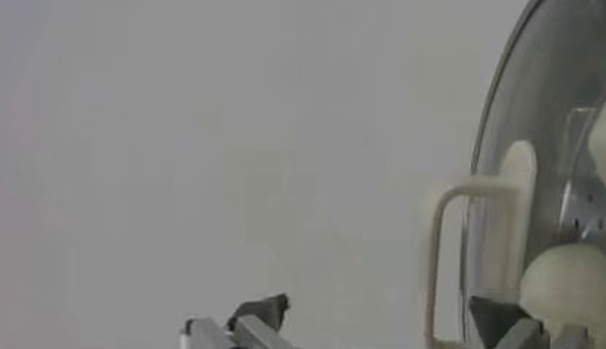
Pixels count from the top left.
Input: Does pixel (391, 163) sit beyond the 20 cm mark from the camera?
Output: Yes
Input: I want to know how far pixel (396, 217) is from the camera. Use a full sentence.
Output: Pixel (396, 217) sits 53.6 cm from the camera.
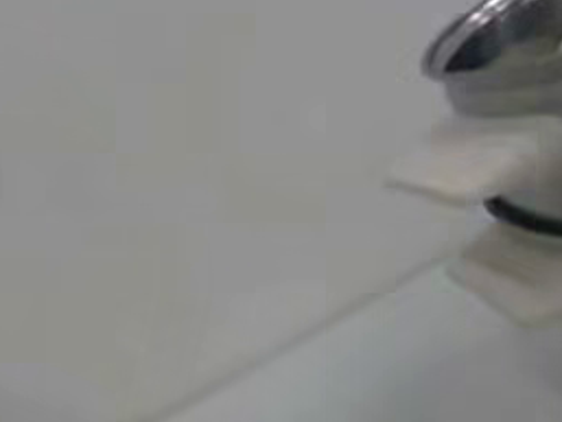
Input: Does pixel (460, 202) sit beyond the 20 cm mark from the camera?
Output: Yes
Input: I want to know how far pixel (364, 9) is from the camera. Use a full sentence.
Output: Pixel (364, 9) sits 63.8 cm from the camera.
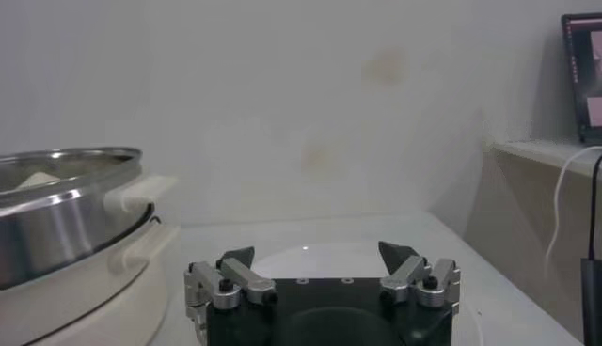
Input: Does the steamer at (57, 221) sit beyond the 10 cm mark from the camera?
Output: Yes
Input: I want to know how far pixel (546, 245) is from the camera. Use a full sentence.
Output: Pixel (546, 245) sits 75.2 cm from the camera.
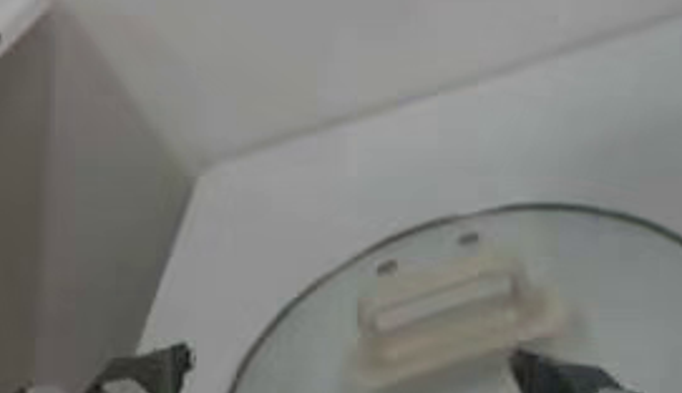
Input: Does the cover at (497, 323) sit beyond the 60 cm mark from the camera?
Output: No
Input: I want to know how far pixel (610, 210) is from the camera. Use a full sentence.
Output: Pixel (610, 210) sits 50.1 cm from the camera.
